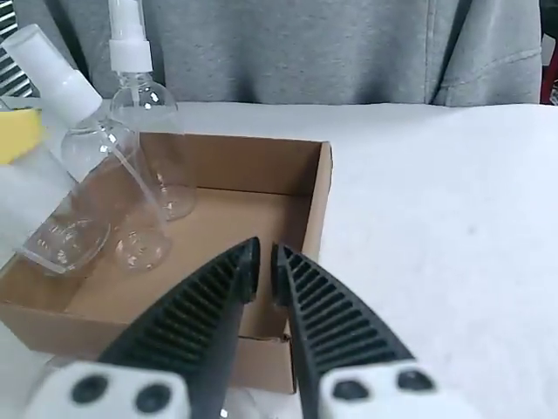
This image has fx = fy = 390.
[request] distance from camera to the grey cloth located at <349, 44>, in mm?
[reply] The grey cloth located at <349, 44> sits 443 millimeters from the camera.
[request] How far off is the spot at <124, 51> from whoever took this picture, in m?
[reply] From the lens, the spot at <124, 51> is about 0.255 meters away.
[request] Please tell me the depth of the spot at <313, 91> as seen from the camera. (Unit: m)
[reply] The distance between the lens and the spot at <313, 91> is 0.485 meters.
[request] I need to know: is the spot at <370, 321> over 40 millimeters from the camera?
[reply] yes
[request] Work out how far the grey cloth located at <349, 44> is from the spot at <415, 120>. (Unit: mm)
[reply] Taking depth into account, the grey cloth located at <349, 44> and the spot at <415, 120> are 116 millimeters apart.
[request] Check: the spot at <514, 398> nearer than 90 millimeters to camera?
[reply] no
